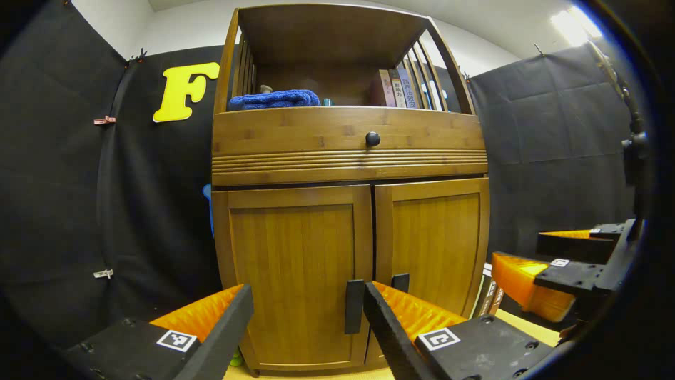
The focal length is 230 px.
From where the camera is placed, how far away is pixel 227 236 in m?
0.359

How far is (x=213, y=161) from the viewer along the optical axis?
0.355 metres

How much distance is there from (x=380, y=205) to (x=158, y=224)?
0.820 m

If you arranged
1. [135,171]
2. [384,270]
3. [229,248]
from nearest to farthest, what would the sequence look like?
1. [229,248]
2. [384,270]
3. [135,171]

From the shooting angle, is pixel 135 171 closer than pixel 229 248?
No

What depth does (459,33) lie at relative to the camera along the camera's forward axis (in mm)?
1230

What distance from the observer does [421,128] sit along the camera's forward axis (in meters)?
0.418

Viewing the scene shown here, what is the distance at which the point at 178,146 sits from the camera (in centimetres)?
70.0

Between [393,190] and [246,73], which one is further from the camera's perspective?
[246,73]

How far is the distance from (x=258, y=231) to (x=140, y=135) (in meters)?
0.772

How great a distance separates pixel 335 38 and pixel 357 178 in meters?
0.594

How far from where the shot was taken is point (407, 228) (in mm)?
421

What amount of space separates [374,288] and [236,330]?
9.5cm

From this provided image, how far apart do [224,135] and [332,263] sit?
1.082ft

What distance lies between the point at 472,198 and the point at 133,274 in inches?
48.04

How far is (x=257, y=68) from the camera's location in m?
0.745

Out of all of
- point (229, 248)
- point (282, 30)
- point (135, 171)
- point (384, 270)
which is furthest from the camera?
point (135, 171)

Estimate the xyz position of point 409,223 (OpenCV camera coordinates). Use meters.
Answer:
(0.141, 0.074, 0.422)

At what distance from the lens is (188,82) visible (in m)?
0.707

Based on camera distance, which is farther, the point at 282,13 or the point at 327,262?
the point at 282,13

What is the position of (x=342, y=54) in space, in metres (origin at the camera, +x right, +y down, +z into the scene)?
(0.039, -0.573, 0.719)

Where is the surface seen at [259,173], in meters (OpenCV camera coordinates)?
(-0.131, -0.032, 0.367)

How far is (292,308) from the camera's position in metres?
0.385
